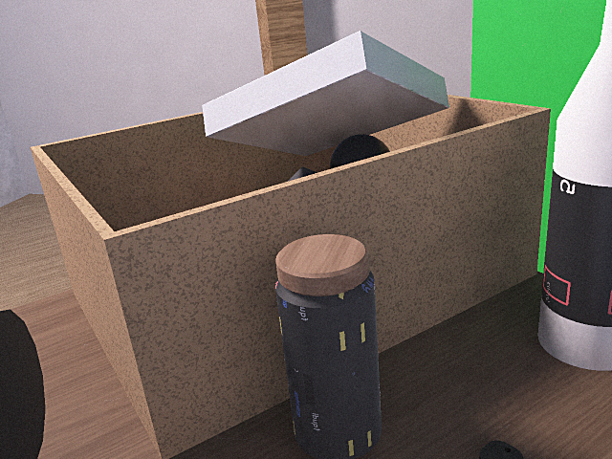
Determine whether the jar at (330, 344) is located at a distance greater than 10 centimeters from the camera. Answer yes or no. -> yes
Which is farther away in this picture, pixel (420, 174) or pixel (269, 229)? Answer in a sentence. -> When pixel (420, 174) and pixel (269, 229) are compared by camera distance, the farther is pixel (420, 174).
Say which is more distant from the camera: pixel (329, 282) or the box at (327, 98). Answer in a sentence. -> Looking at pixel (329, 282) and the box at (327, 98), the one further back is the box at (327, 98).
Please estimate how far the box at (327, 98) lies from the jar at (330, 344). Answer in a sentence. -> The distance of the box at (327, 98) from the jar at (330, 344) is about 24.5 centimeters.
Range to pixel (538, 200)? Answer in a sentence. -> Pixel (538, 200) has a depth from the camera of 53.2 centimeters.
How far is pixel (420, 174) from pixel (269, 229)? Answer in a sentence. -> The vector from pixel (420, 174) to pixel (269, 229) has a length of 13.7 centimeters.
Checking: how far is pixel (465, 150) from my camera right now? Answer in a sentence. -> From the lens, pixel (465, 150) is about 45.6 centimeters away.
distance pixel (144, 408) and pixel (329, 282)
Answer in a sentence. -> The 3D distance between pixel (144, 408) and pixel (329, 282) comes to 17.1 centimeters.
